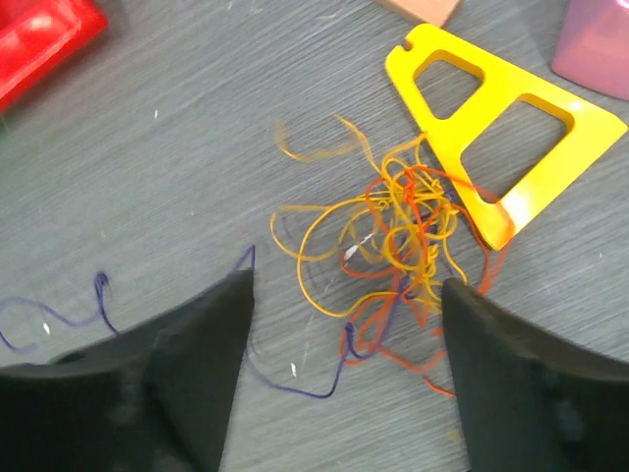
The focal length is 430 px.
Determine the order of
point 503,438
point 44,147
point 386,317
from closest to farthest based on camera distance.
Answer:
point 503,438, point 386,317, point 44,147

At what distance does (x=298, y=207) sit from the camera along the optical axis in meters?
0.274

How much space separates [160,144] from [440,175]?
18.8 centimetres

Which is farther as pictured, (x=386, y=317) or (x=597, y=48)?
(x=386, y=317)

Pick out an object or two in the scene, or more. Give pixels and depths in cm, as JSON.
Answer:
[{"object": "yellow triangle", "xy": [505, 147], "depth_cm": 24.0}]

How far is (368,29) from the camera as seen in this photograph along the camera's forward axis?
0.261 metres

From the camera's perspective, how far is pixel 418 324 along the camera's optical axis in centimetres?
25.4

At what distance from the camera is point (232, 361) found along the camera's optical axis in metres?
0.130

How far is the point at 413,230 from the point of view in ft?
0.819

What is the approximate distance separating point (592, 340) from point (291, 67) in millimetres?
246

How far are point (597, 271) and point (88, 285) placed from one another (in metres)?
0.331

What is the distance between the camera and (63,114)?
0.318 m

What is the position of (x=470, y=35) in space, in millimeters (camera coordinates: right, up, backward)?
(93, 119, -244)

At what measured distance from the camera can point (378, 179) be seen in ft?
0.851

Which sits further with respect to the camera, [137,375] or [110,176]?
[110,176]

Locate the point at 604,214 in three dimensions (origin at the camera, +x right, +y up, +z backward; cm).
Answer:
(16.6, 1.2, -22.7)

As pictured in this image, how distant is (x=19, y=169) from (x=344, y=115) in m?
0.242

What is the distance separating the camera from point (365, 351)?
0.863ft
